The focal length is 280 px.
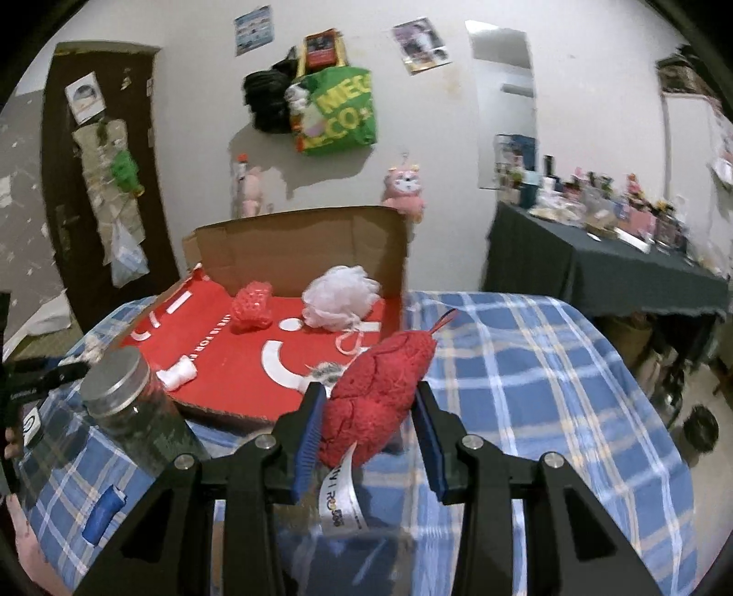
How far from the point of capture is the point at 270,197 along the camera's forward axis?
122.4cm

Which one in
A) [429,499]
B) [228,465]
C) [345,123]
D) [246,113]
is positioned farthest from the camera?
[246,113]

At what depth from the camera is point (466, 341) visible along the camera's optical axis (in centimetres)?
31.9

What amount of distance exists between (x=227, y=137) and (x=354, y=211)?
48.58 inches

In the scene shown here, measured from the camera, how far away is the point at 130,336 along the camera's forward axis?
0.908ft

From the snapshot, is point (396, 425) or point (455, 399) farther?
point (455, 399)

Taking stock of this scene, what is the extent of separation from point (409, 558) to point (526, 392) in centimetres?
19.0

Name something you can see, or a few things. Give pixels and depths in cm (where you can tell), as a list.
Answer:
- red knitted ball [252, 310]: 33.9 cm
- white wad [179, 374]: 26.5 cm
- red fluffy sponge [380, 390]: 10.5 cm
- metal lid [114, 378]
- white mesh pouf [341, 298]
- blue tube [103, 511]

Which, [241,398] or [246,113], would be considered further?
[246,113]

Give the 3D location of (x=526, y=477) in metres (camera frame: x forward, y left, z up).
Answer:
(0.062, -0.046, -0.046)

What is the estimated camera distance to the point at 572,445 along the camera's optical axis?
7.14 inches

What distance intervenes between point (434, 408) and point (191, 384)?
29.3cm

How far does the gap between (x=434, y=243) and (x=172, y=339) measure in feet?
3.84

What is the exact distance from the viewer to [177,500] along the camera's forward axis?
1.83 inches

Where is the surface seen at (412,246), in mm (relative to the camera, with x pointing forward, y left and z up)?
(1286, -211, 339)

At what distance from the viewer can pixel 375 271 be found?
0.40 metres

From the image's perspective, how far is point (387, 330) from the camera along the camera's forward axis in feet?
1.12

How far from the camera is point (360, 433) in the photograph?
0.10 meters
